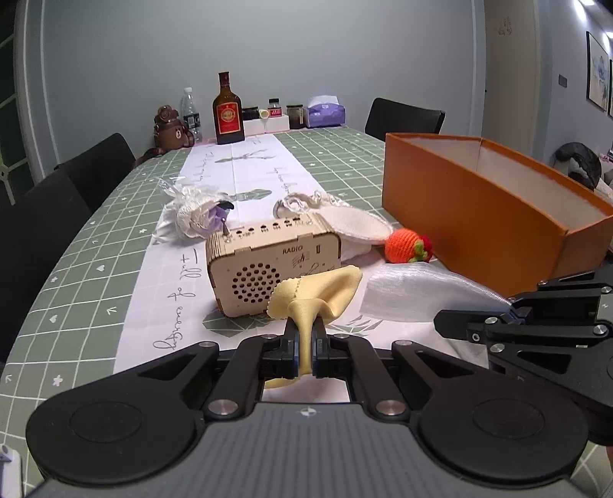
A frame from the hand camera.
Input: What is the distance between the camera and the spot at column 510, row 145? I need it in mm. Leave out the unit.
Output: 1945
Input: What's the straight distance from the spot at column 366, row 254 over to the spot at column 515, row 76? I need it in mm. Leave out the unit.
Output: 2645
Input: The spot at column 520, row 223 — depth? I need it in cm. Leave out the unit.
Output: 19.1
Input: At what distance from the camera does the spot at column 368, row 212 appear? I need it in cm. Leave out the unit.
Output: 40.3
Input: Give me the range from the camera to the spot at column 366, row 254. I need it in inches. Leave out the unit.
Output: 13.1
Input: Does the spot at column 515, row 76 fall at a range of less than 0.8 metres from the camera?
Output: Nope
